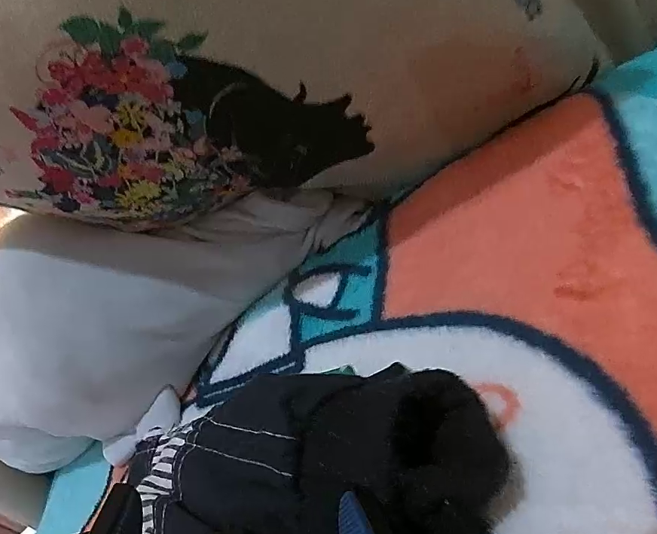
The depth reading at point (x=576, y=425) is 12.0 centimeters.
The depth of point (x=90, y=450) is 37.1 centimeters.
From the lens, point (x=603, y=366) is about 12.5 centimeters away.
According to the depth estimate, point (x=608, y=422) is 11.3 centimeters from the camera.
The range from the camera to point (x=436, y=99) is 19.7 centimeters.
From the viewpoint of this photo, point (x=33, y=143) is 17.9 centimeters away.
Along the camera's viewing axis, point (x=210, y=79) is 16.7 centimeters out.
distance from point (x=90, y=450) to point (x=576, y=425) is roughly 41.2 centimeters
